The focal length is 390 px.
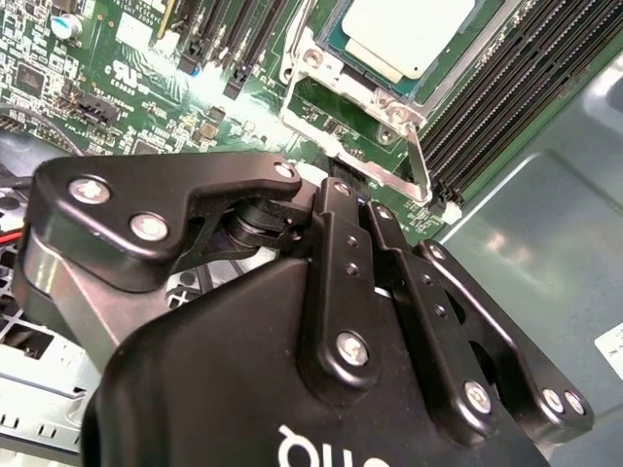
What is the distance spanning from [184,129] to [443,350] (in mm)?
167

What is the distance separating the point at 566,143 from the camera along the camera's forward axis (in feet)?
0.58

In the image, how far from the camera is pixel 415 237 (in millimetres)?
235

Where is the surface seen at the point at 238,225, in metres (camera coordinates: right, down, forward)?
(-0.021, -0.002, 0.116)

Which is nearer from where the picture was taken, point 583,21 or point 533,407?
point 533,407

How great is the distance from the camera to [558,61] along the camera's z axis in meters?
0.17

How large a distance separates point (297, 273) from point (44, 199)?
0.170ft

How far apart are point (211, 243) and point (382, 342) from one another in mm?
56

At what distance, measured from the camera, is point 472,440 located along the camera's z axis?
6.9 centimetres

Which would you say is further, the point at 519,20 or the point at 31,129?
the point at 31,129

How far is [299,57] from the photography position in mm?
170

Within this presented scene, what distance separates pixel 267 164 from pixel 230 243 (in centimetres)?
2.6

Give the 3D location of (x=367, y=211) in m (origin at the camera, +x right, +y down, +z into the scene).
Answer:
(0.020, -0.007, 0.133)

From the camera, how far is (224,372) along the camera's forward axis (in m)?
0.06

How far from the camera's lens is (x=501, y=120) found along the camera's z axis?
0.619 feet

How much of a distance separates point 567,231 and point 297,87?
0.13m

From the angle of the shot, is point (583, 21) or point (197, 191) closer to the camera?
point (197, 191)

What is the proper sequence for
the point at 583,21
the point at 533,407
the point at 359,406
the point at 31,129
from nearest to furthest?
the point at 359,406 → the point at 533,407 → the point at 583,21 → the point at 31,129

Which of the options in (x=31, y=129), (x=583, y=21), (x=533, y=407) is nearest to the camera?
(x=533, y=407)

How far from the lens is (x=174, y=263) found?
0.08 metres

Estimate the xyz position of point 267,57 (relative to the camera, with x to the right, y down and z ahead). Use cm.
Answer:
(-1.9, -7.9, 17.5)

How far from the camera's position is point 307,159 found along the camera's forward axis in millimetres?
205
